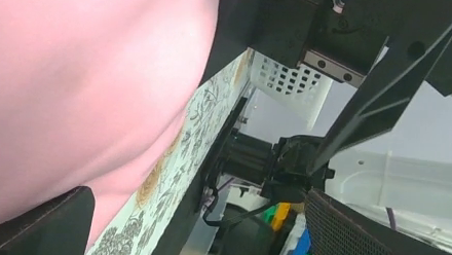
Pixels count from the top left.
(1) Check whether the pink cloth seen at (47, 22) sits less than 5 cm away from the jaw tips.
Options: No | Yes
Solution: No
